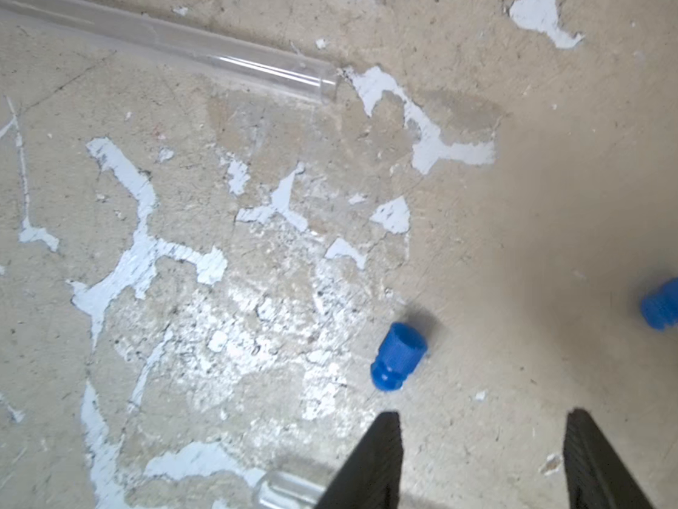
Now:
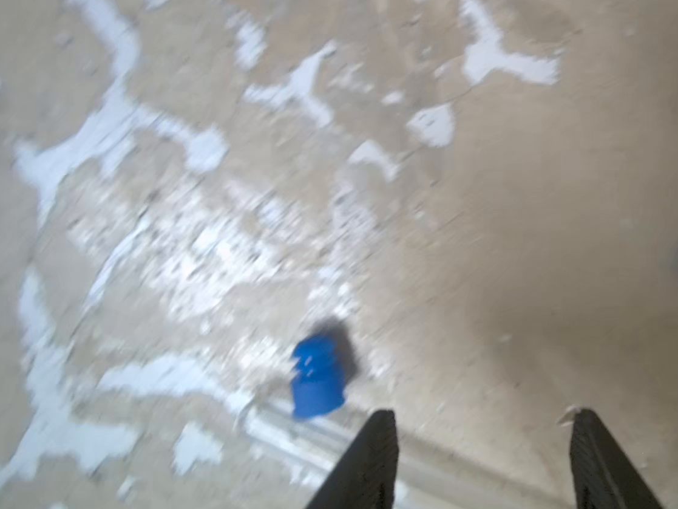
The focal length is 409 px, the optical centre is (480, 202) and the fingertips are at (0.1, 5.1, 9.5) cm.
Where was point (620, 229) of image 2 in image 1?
[573, 282]
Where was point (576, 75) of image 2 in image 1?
[511, 151]
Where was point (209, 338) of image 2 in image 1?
[227, 423]
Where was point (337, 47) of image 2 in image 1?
[306, 165]
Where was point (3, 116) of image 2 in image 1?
[63, 264]
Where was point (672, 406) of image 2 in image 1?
[653, 445]
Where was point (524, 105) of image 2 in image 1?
[468, 185]
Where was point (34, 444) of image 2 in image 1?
out of view
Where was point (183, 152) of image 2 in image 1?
[194, 271]
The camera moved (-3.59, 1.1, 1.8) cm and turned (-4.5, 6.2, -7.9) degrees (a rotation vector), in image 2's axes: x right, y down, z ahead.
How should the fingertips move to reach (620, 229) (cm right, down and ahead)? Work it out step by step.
Match in image 1: (573, 282)
Lens distortion: small
With the camera's turn undone = (573, 282) rotated by (4.5, -6.2, 7.9) degrees = (517, 257)
Parallax in x = 517 − 620 = -103 px
Pixels from centre = 517 − 480 = 37 px
Depth = (focal length × move right − pixels from centre × move ahead) / parallax = (409 × (-3.59) − 37 × 1.8) / (-103) = (-1468.31 − 66.6) / (-103) = -1534.91 / (-103) = 14.9 cm
Right of the camera = (x − centre x) × depth / focal length = (620 − 480) × 14.9 / 409 = 5.1 cm
Down from the camera = (y − centre y) × depth / focal length = (229 − 202) × 14.9 / 409 = 1.0 cm
From the fingertips = (right, down, depth) − fingertips = (5.1, 1.0, 14.9) − (0.1, 5.1, 9.5) = (5.0, -4.1, 5.4) cm
Between the fingers? no
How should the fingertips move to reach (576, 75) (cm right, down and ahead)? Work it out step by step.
Match in image 1: (511, 151)
Lens distortion: small
With the camera's turn undone = (511, 151) rotated by (4.5, -6.2, 7.9) degrees = (476, 120)
Parallax in x = 476 − 576 = -100 px
Pixels from centre = 476 − 480 = -4 px
Depth = (focal length × move right − pixels from centre × move ahead) / parallax = (409 × (-3.59) − (-4) × 1.8) / (-100) = (-1468.31 − (-7.2)) / (-100) = -1461.11 / (-100) = 14.6 cm
Right of the camera ≈ 3.4 cm
Down from the camera ≈ -4.2 cm
From the fingertips = (right, down, depth) − fingertips = (3.4, -4.2, 14.6) − (0.1, 5.1, 9.5) = (3.3, -9.3, 5.1) cm
Between the fingers? no
